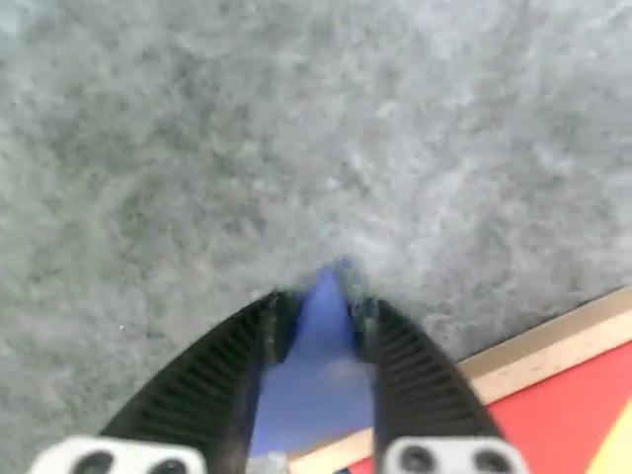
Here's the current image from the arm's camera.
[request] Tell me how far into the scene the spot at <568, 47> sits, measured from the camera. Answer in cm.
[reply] 12 cm
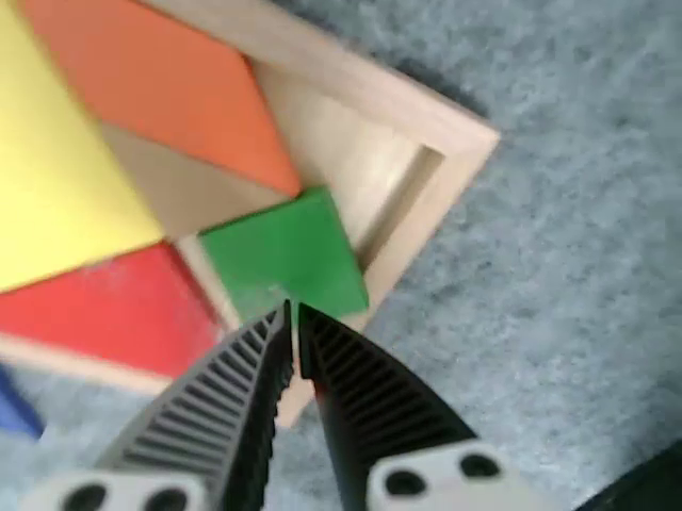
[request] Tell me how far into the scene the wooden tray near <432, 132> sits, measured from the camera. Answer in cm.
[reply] 10 cm
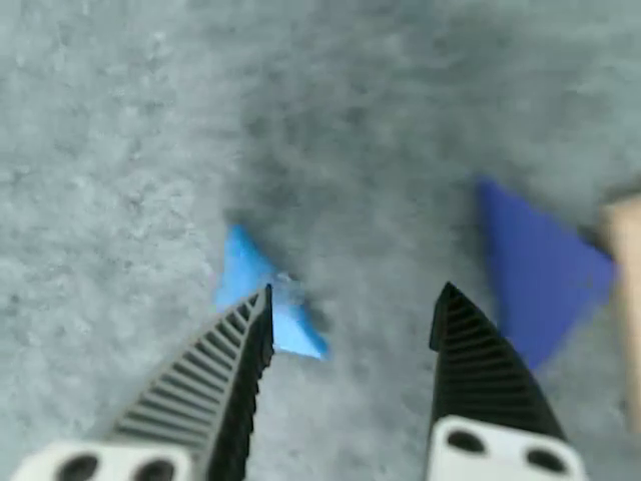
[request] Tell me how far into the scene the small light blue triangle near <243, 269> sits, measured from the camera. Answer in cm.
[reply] 13 cm
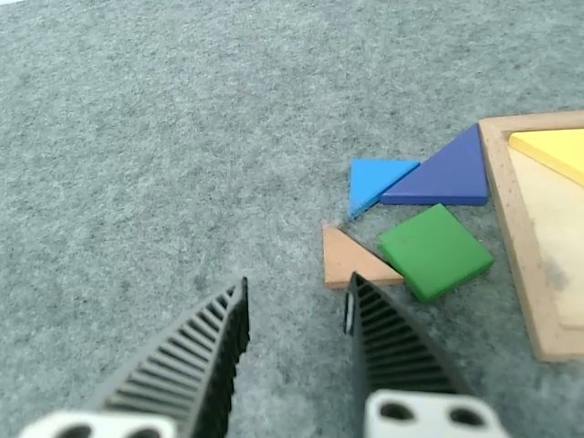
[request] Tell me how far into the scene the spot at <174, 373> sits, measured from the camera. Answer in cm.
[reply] 9 cm
